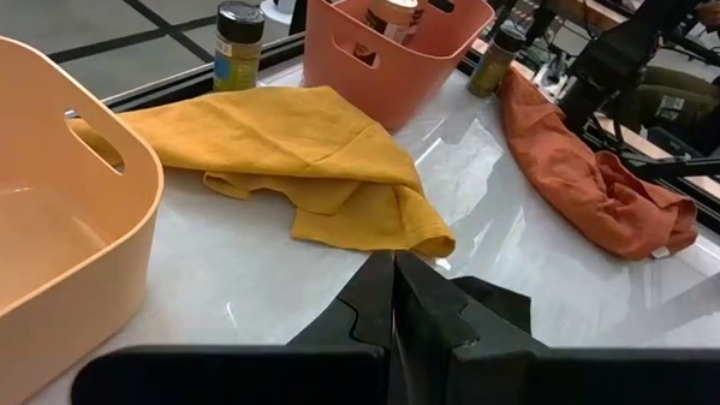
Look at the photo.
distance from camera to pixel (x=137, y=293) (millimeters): 247
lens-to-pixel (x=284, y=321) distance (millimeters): 300
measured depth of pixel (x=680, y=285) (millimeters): 481
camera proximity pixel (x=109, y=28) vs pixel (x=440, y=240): pixel (x=440, y=240)
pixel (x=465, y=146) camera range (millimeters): 535
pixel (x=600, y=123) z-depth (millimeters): 696
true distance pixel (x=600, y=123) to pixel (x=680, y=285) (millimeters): 328
